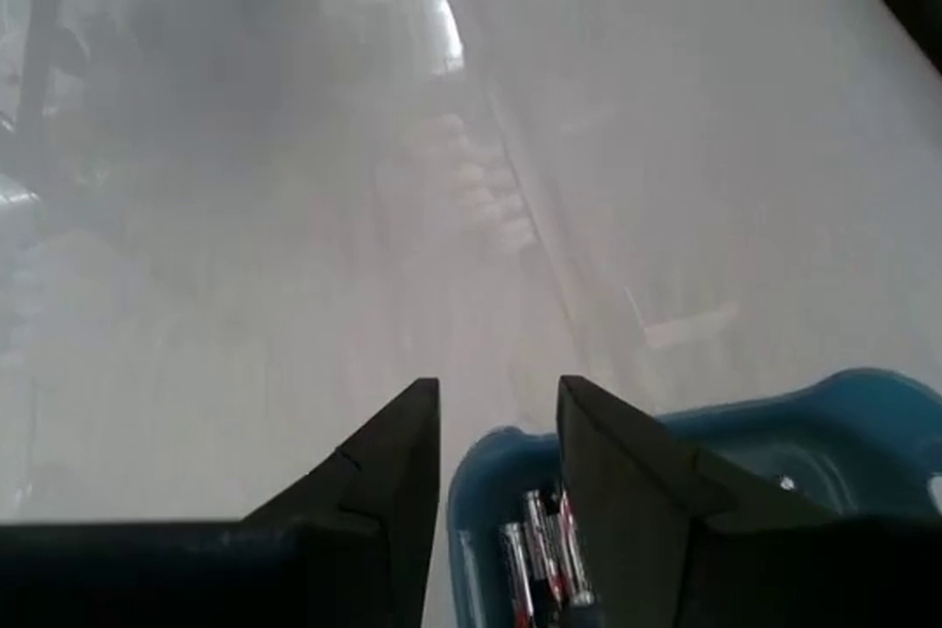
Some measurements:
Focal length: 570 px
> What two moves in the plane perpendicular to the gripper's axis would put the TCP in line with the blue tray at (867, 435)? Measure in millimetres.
right 131 mm, down 49 mm
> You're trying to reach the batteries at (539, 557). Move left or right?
right
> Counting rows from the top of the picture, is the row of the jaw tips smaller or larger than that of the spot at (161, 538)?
smaller
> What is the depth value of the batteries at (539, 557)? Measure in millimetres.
approx. 207 mm
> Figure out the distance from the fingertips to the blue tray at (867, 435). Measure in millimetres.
approx. 155 mm
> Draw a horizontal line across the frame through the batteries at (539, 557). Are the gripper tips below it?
no
